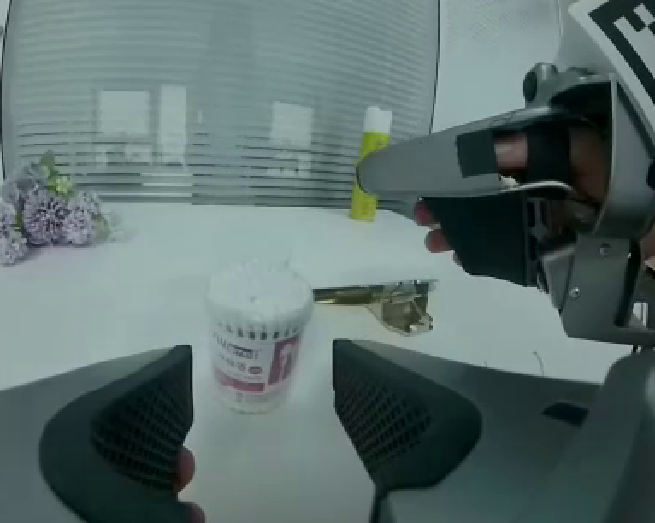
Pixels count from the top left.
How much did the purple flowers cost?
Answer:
The photo can't tell me that.
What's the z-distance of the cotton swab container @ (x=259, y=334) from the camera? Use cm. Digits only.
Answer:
10.7
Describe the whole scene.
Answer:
A white table stands in front of a window with horizontal blinds, with purple flowers on the left and a yellow tube with a white cap near the back. A clear tub with a pink and white label sits between two dark gripper jaws, and a shiny metal object lies behind it. On the right, a person's fingers can be seen at another grey and black gripper.
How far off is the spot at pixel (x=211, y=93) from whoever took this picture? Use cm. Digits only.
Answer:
40.5
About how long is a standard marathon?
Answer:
About 42 kilometres, or 26 miles.
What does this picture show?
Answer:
It shows gripper jaws on either side of a clear tub with a pink and white label on a white table, with a second hand-held gripper at the right.
